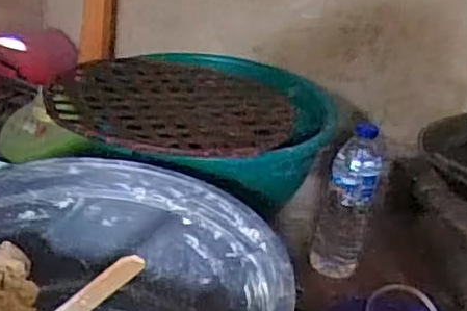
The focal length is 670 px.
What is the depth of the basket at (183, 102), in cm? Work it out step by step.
Edge pixels: (41, 92), (296, 121)
Physical size ≈ 40.9 cm
Apparent size = √((296 − 41)² + (121 − 92)²) = 257 px
Depth = focal length × physical size / apparent size = 670 × 40.9 / 257 = 106.6 cm
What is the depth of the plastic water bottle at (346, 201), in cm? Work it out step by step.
Edge pixels: (371, 122), (326, 277)
Physical size ≈ 22.8 cm
Apparent size = √((371 − 326)² + (277 − 122)²) = 161 px
Depth = focal length × physical size / apparent size = 670 × 22.8 / 161 = 94.9 cm
